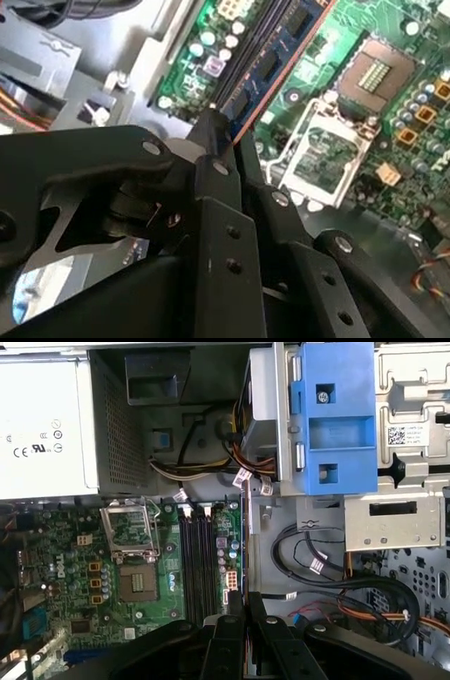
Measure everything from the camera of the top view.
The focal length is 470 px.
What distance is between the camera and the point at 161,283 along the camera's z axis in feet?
0.27

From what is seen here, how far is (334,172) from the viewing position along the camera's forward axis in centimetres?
33.2

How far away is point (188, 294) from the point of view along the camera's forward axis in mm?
76

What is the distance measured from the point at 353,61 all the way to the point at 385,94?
3.3 centimetres

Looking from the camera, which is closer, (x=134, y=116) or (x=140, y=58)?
(x=140, y=58)

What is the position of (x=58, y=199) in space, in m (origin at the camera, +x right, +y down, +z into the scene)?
(-0.032, 0.006, 0.087)

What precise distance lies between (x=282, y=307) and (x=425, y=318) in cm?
3.5

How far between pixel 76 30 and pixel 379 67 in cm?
19.4

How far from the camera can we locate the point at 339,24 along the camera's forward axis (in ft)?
0.93

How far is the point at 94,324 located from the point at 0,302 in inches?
0.62

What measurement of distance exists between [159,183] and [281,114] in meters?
0.21

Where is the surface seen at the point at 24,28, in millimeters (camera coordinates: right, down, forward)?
(-105, -73, 234)

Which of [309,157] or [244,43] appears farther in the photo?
[309,157]

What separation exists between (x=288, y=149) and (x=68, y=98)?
0.14 m

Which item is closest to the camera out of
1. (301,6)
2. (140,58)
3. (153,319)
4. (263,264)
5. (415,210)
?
(153,319)

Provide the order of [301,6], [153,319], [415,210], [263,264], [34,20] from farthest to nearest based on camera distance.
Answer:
[415,210]
[34,20]
[301,6]
[263,264]
[153,319]

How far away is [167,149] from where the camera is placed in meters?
0.12

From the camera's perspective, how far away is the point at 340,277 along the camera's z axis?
0.10 meters

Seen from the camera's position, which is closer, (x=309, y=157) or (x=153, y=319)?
(x=153, y=319)

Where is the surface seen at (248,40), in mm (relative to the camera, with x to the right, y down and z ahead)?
(14, -78, 279)

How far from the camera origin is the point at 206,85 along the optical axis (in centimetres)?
29.9

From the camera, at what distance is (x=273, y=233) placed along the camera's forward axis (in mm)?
110

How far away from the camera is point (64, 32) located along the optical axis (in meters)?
0.29
